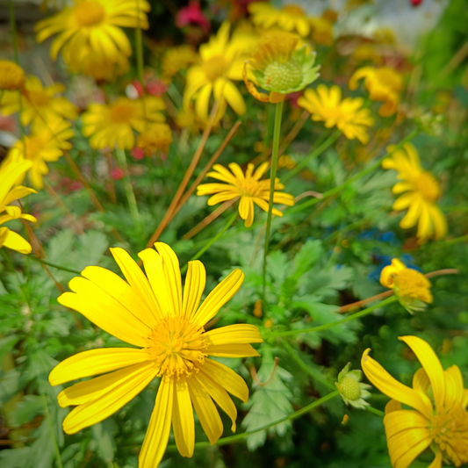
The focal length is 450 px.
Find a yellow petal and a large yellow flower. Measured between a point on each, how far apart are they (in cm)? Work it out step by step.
Yellow petal: pixel (96, 363), depth ≈ 10.8 cm
Large yellow flower: pixel (156, 349), depth ≈ 11.8 cm
Gap across the image ≈ 1.3 cm
Depth gap = 11.8 − 10.8 = 1.0 cm
Distance = √(gap across the image² + depth gap²) = √(1.3² + 1.0²) = 1.6 cm
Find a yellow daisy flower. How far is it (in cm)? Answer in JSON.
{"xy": [218, 74], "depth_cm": 23.1}
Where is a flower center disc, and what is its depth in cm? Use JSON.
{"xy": [176, 347], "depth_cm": 11.7}
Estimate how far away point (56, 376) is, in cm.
10.4
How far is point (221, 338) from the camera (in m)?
0.119
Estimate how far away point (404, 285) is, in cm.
13.4
